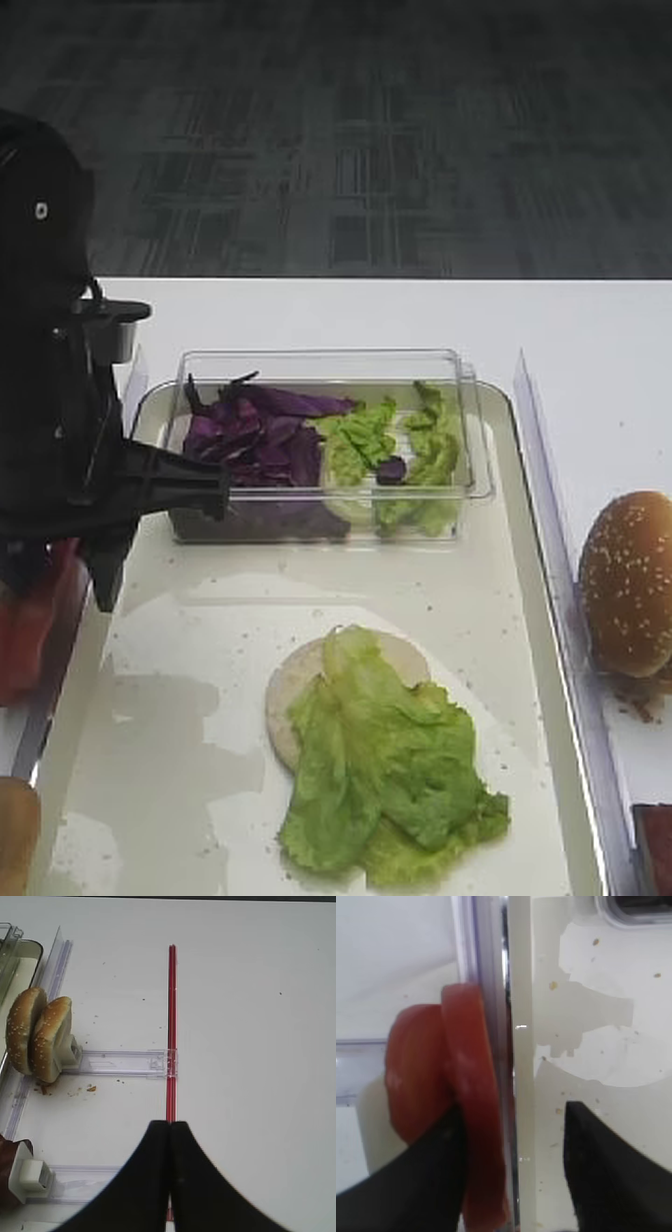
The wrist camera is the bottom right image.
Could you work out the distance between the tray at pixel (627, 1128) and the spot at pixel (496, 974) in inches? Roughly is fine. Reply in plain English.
The Euclidean distance from the tray at pixel (627, 1128) to the spot at pixel (496, 974) measures 4 inches.
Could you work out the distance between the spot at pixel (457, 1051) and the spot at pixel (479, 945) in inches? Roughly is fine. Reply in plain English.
The Euclidean distance from the spot at pixel (457, 1051) to the spot at pixel (479, 945) measures 3 inches.
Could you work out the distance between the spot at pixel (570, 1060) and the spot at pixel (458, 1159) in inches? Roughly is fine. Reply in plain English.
The Euclidean distance from the spot at pixel (570, 1060) to the spot at pixel (458, 1159) measures 3 inches.
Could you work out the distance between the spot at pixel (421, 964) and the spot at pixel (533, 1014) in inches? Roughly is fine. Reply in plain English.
The Euclidean distance from the spot at pixel (421, 964) to the spot at pixel (533, 1014) measures 2 inches.
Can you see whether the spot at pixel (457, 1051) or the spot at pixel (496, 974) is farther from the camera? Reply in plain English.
Of the spot at pixel (457, 1051) and the spot at pixel (496, 974), the one with the larger depth is the spot at pixel (496, 974).
